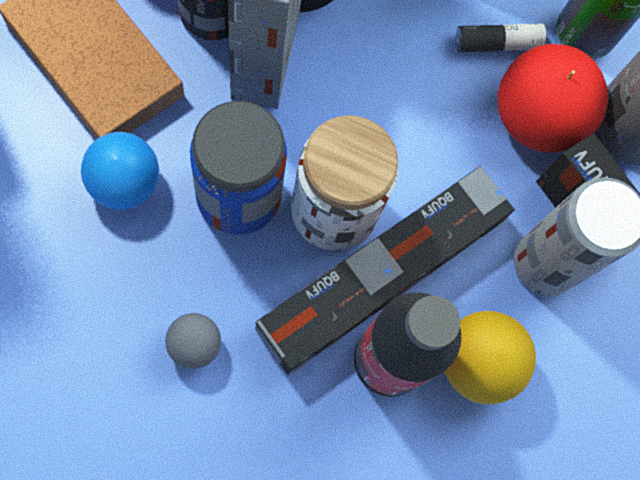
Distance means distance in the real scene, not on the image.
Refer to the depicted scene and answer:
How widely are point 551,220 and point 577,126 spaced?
9.5 centimetres

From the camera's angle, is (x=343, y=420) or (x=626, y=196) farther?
(x=343, y=420)

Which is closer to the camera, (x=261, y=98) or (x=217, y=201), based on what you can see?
(x=217, y=201)

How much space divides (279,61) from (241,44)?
3.0 cm

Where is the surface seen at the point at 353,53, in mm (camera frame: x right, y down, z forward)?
(27, -151, 767)

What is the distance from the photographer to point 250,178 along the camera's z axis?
612 mm

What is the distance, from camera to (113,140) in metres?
0.676

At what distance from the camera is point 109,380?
0.685m

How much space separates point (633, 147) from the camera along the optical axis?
28.74 inches

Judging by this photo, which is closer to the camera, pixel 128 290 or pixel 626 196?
pixel 626 196

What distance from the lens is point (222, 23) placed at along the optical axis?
731mm

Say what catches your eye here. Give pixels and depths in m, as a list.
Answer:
- battery [499, 37]: 0.759 m
- jar [238, 166]: 0.613 m

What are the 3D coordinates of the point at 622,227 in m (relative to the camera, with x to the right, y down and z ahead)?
(0.193, -0.008, 0.604)

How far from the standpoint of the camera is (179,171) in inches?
28.72

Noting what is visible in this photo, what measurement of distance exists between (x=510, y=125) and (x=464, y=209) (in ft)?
0.252

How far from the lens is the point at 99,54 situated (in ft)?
2.363

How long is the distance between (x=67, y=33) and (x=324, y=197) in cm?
25.9

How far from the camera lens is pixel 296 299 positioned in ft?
2.213
